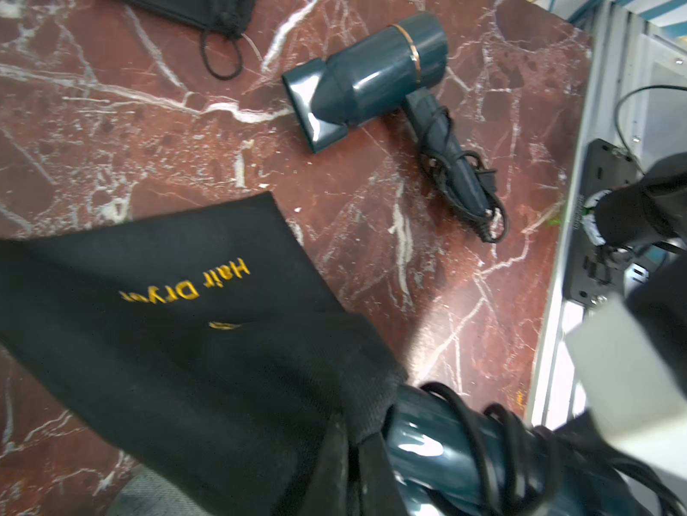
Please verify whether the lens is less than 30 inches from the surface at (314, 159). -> yes
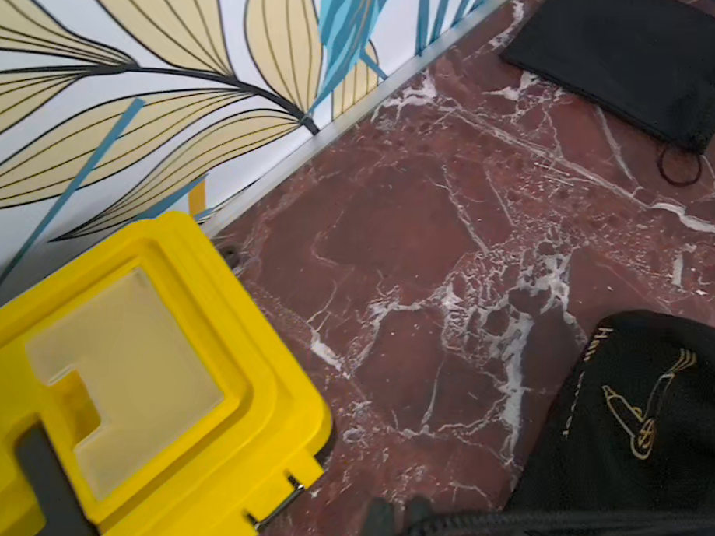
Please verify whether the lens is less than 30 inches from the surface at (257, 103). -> yes
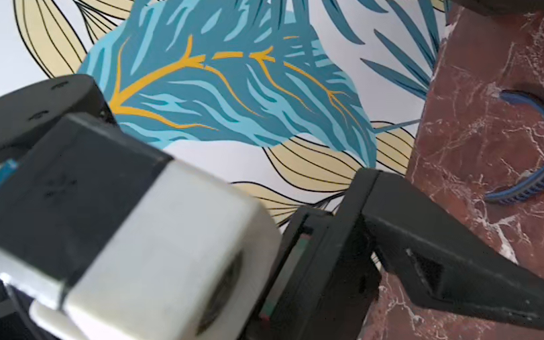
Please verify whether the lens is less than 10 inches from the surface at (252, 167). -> no
